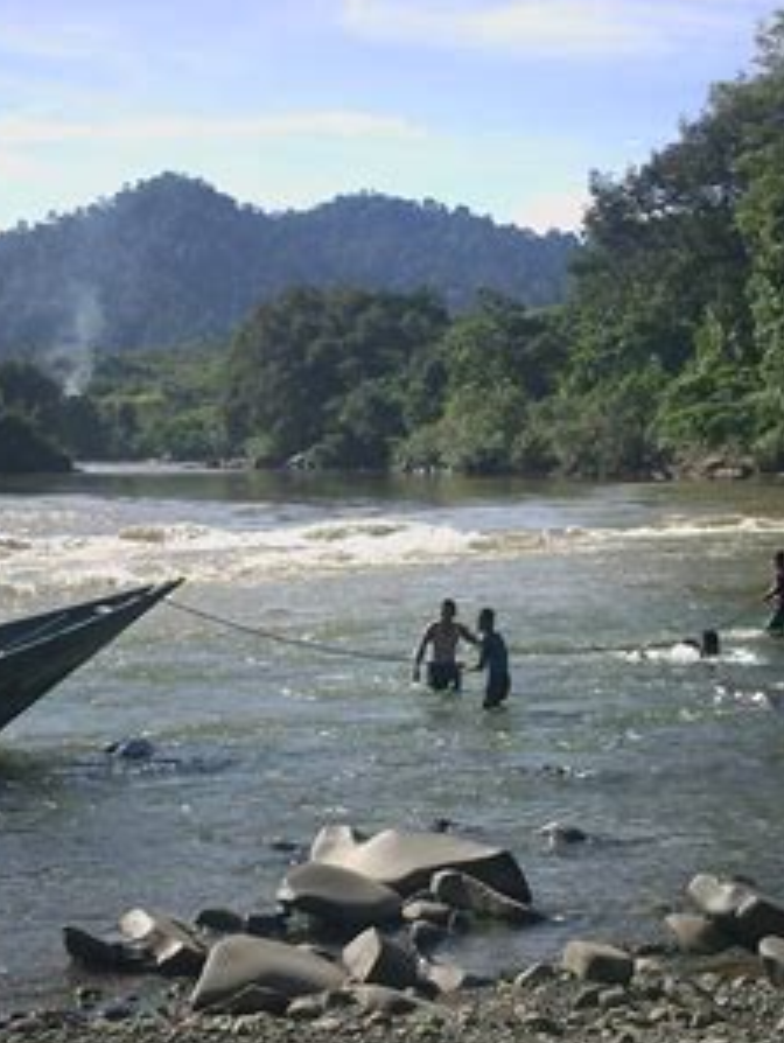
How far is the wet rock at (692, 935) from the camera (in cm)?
976.6
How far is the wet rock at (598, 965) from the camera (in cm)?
907.0
